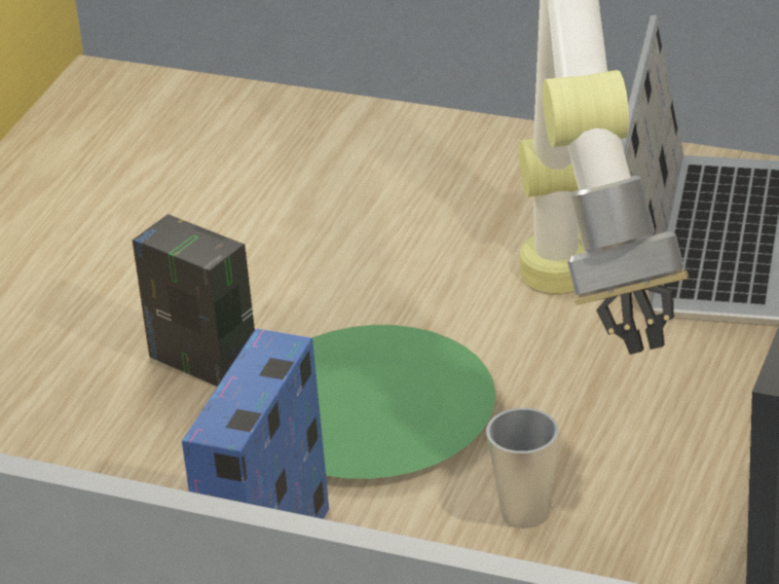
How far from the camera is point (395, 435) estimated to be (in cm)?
253.4

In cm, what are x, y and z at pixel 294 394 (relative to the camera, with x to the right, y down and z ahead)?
(-8.8, 9.5, 230.7)

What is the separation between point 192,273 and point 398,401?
251 mm

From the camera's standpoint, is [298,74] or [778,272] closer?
[778,272]

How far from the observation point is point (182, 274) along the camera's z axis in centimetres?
256.0

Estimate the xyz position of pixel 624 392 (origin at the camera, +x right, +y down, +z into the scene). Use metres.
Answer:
(0.243, 0.104, 2.575)

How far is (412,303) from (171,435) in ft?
1.07

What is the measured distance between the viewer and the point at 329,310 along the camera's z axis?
2724 millimetres

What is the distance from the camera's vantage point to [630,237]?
7.286ft

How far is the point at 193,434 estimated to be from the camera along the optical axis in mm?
2222

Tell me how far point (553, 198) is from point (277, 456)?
532 mm

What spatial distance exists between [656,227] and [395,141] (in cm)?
40.8

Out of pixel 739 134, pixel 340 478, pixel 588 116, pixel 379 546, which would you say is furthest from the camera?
pixel 739 134

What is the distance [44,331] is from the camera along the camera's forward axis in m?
2.72

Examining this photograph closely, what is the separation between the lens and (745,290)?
2.68 metres

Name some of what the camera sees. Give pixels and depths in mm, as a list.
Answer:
- plate (397, 399): 2582 mm
- cup (523, 464): 2355 mm

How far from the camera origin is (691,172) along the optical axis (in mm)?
2879
